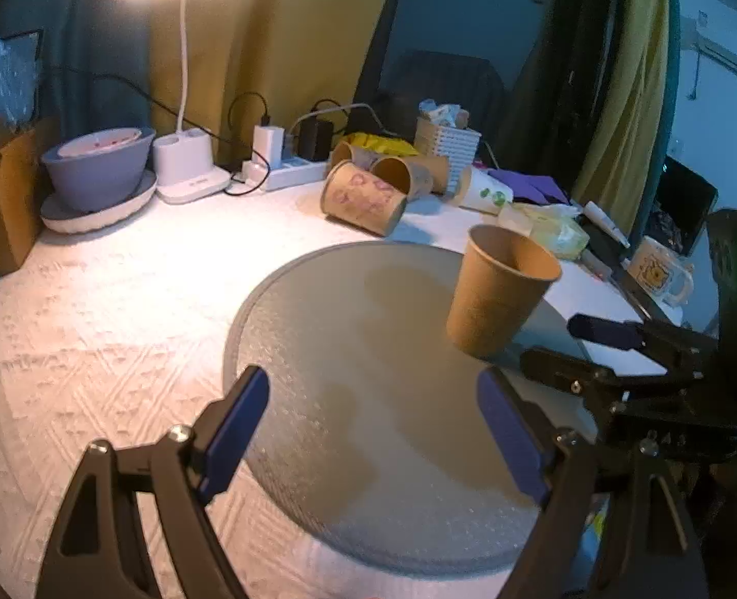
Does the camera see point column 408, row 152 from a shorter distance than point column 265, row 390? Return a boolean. false
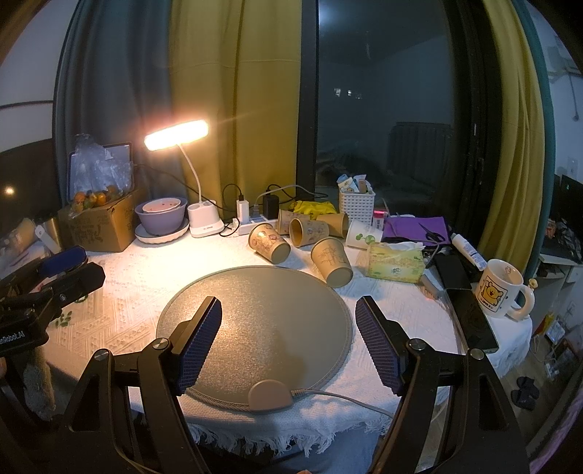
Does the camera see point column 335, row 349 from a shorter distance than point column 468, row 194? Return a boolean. true
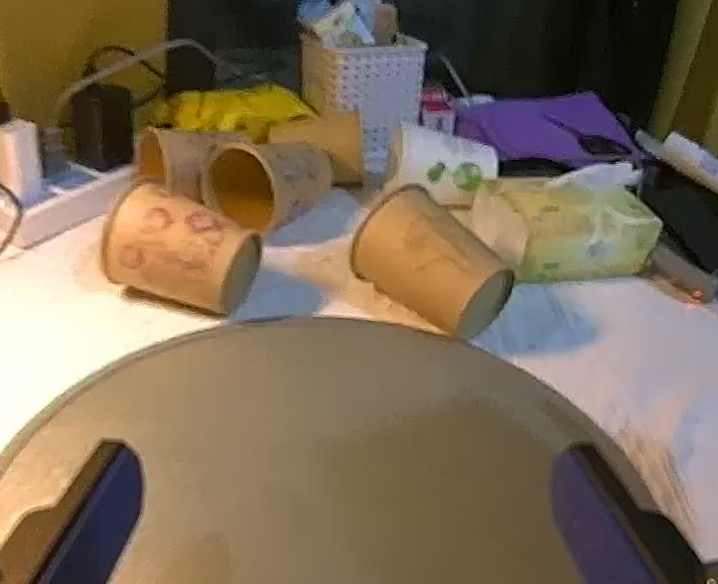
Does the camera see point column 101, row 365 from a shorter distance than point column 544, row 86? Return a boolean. true
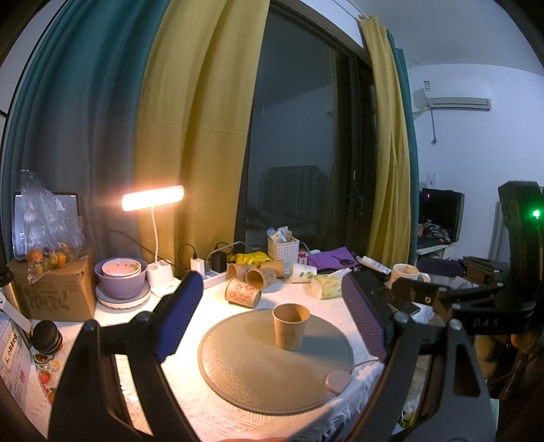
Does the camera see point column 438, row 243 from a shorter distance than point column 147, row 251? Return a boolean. false
